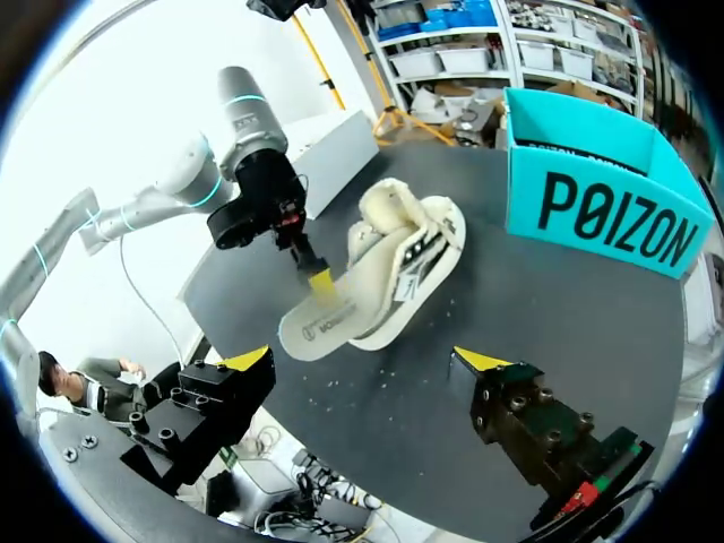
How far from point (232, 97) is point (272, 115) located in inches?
2.59

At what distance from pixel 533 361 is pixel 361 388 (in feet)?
0.716

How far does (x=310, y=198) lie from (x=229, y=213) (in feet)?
1.019

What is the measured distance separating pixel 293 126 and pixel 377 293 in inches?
28.82

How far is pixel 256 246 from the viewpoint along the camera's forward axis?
22.62 inches

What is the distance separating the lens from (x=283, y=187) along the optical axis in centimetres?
23.0

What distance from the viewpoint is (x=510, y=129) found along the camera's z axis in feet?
0.742

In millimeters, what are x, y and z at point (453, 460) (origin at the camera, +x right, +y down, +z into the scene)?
(99, 213, 187)

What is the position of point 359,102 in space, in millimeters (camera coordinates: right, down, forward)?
(-46, -1661, 1969)

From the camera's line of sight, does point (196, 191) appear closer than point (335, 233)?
Yes

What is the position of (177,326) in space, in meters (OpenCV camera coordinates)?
(-1.331, 0.410, 1.286)

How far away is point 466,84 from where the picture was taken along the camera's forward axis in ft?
5.409

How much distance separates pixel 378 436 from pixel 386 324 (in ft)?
0.472

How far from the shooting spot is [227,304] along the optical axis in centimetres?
48.5

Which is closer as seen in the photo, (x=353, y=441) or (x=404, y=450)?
(x=404, y=450)

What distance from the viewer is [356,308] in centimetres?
25.9

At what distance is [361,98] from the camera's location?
1.924 meters

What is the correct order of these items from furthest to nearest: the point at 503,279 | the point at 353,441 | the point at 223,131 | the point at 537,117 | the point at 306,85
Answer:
the point at 306,85 → the point at 537,117 → the point at 503,279 → the point at 353,441 → the point at 223,131

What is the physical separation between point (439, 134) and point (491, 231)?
1908mm

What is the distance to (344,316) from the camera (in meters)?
0.250

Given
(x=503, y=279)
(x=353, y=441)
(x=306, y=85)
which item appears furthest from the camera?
(x=306, y=85)

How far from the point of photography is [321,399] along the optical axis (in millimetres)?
288
